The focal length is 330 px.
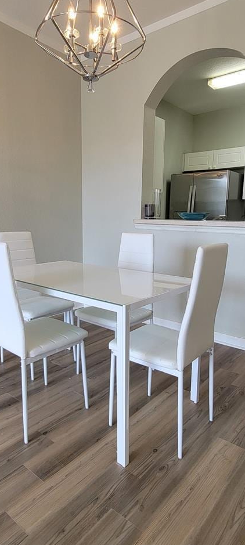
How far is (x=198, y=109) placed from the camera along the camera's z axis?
16.4 feet

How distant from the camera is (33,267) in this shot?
8.18ft

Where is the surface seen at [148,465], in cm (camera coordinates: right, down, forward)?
(12, 89, 150)

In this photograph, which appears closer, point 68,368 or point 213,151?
point 68,368

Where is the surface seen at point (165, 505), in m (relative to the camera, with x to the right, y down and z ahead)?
(0.17, 0.93, 1.29)

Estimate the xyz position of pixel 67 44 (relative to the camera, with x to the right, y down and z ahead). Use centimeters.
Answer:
(-26, -109, 160)

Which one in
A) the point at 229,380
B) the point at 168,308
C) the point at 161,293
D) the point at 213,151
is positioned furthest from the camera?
the point at 213,151

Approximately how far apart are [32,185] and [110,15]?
1948 millimetres

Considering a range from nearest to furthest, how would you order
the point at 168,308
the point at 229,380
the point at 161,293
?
the point at 161,293 → the point at 229,380 → the point at 168,308

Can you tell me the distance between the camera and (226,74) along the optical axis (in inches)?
148

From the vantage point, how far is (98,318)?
2.18 m

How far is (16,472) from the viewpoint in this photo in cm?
145

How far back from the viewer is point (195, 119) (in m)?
5.24

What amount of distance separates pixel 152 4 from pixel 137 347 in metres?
2.79

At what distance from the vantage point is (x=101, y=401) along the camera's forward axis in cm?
202

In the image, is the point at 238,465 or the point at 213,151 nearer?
the point at 238,465

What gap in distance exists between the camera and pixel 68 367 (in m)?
2.50

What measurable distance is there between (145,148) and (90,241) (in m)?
1.24

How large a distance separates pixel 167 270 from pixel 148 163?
1.09m

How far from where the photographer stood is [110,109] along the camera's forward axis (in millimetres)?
3490

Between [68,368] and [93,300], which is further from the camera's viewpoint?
[68,368]

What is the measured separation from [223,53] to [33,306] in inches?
99.4

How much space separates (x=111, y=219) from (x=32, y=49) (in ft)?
5.79
